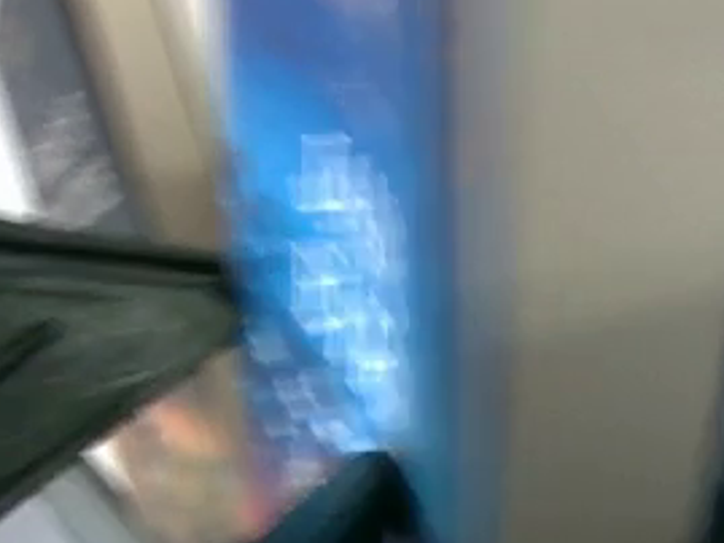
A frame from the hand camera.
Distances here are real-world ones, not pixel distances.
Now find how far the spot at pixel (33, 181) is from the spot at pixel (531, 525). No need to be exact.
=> ~330 millimetres
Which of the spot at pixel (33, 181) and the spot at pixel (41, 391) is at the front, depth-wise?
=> The spot at pixel (41, 391) sits closer.
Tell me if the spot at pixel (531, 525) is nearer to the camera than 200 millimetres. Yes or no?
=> yes
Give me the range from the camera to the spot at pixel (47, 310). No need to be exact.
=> About 218 millimetres.
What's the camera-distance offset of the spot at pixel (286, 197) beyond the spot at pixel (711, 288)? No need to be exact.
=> 82 millimetres farther.
